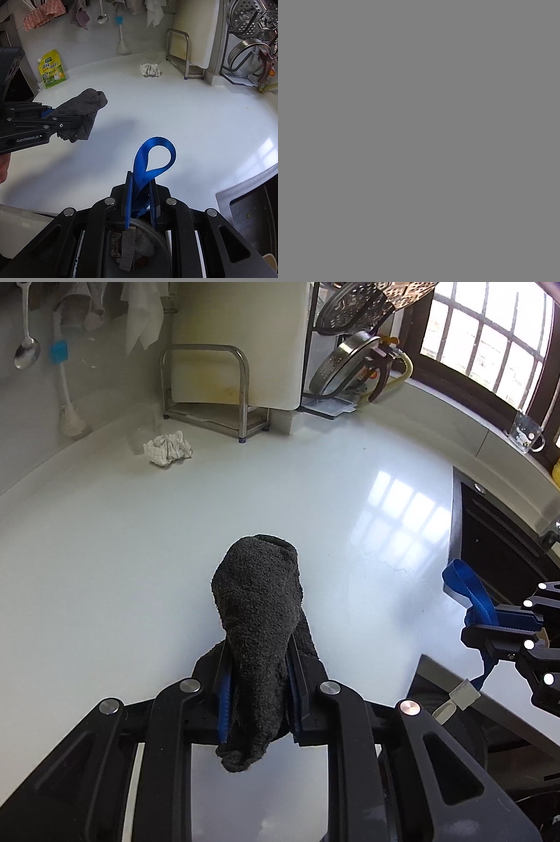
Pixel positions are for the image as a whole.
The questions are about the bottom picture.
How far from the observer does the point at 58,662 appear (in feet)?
0.542

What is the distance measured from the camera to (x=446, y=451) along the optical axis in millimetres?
556

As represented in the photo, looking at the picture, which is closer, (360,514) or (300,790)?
(300,790)

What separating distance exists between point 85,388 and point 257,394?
11.87 inches

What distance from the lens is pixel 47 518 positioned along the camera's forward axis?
0.266 meters

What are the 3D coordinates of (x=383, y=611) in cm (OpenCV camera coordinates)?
(10.5, 4.9, 25.1)

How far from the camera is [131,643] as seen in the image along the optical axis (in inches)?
7.64

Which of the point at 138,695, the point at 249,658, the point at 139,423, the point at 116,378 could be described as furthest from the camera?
the point at 139,423

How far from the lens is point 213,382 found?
0.363m

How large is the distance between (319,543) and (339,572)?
4.2 centimetres

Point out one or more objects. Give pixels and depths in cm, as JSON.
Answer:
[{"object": "counter", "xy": [97, 549], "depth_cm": 24.8}]

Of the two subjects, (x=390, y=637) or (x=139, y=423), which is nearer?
(x=390, y=637)

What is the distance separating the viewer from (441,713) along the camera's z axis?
0.441 ft

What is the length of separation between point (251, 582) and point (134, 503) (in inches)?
10.68

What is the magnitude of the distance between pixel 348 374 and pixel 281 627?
0.433m

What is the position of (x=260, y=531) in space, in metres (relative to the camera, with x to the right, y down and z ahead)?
(-0.022, -0.034, 0.293)

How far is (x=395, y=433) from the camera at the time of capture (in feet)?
1.868

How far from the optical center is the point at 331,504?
340 millimetres
